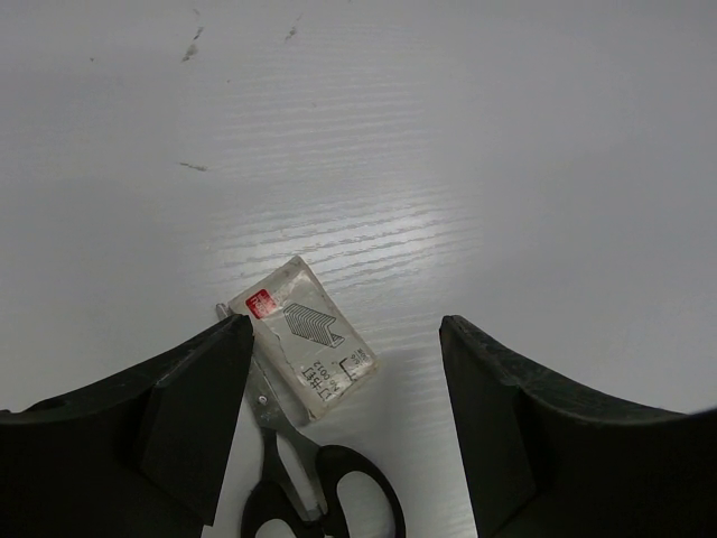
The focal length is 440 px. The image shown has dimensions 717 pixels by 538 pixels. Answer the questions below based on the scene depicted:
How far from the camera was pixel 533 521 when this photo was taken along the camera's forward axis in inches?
2.97

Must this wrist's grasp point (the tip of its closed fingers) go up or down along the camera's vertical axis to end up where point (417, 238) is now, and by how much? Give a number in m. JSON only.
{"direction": "up", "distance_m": 0.032}

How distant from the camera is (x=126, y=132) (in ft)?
0.552

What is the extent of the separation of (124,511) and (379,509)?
4.43 inches

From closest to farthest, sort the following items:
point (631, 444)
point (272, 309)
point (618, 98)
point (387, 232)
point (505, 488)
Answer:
point (631, 444)
point (505, 488)
point (272, 309)
point (387, 232)
point (618, 98)

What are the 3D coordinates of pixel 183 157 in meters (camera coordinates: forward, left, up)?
(0.171, 0.070, 0.046)

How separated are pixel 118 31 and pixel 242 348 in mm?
140

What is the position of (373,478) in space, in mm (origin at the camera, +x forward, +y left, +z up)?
(164, -4, -76)

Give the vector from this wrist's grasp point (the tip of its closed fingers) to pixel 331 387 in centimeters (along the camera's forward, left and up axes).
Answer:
(0.5, 0.5, -2.3)

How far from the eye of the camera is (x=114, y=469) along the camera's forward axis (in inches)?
2.68

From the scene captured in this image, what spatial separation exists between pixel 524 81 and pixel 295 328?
0.544 ft

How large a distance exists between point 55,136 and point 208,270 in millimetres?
76

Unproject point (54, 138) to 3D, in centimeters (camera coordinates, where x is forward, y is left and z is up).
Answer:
(16.2, 11.5, 5.1)

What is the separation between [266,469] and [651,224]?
0.211 metres

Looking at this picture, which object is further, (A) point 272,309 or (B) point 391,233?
(B) point 391,233

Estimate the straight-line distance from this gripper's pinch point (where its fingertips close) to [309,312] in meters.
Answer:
0.016

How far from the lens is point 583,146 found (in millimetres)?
216

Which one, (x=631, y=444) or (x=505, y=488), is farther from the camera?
(x=505, y=488)

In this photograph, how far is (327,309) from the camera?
0.160 m

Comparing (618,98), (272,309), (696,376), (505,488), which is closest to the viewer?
(505,488)

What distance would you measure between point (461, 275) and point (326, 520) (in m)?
0.109

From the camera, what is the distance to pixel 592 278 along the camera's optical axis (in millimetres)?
203

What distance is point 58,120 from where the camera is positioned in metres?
0.164

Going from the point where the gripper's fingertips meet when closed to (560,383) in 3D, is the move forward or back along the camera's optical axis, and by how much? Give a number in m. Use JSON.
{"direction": "back", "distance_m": 0.063}

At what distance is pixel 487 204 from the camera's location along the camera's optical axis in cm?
19.8

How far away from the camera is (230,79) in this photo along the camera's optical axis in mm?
181

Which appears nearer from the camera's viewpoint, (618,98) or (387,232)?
(387,232)
